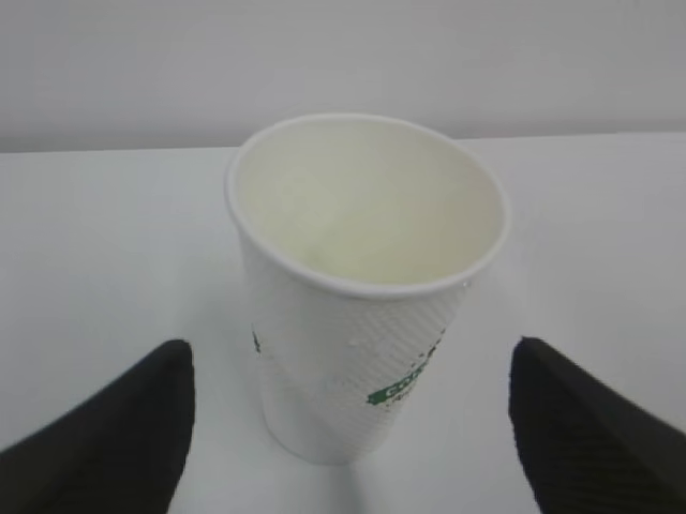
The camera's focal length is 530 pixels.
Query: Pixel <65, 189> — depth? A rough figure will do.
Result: 32 centimeters
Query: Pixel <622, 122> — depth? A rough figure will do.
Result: 49 centimeters
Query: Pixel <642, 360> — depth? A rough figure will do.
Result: 27 centimeters
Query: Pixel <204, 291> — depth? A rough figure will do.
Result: 27 centimeters
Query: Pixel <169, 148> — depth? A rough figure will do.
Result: 39 centimeters
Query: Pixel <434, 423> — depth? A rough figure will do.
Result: 23 centimeters
